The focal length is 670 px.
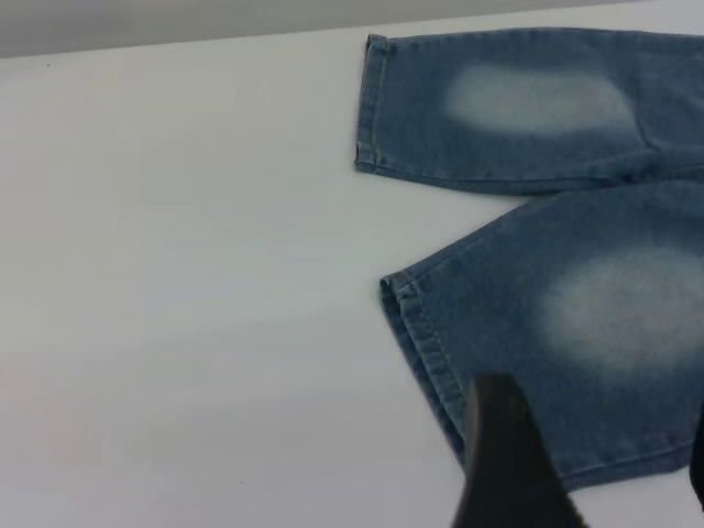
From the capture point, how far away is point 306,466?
0.431m

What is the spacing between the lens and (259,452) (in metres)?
0.436

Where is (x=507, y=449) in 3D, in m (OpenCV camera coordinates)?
(0.021, 0.025, 0.095)

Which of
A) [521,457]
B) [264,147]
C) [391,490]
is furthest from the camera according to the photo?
[264,147]

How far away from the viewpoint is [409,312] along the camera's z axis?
0.498 metres

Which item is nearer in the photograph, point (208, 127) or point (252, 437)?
point (252, 437)

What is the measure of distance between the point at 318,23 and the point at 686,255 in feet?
1.433

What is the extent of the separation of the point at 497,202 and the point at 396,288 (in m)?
0.128

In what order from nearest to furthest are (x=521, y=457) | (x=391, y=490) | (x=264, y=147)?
1. (x=521, y=457)
2. (x=391, y=490)
3. (x=264, y=147)

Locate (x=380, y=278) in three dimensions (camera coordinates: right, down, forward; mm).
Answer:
(16, 5, 517)

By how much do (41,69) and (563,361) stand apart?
55.1 centimetres

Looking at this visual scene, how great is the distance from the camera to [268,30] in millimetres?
718

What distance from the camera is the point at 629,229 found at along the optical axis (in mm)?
537

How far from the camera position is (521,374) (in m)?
0.469

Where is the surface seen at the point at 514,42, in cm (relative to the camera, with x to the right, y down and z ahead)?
(15.1, -22.5, 66.2)

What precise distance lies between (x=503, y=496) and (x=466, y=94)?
586mm

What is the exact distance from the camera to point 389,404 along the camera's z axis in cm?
45.7

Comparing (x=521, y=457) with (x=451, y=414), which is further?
(x=451, y=414)

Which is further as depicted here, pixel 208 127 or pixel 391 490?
pixel 208 127

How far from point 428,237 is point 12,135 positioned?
0.380 m

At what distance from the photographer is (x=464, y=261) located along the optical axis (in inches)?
20.59

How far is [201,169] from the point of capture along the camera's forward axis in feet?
1.910

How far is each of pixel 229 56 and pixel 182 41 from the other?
7.3cm
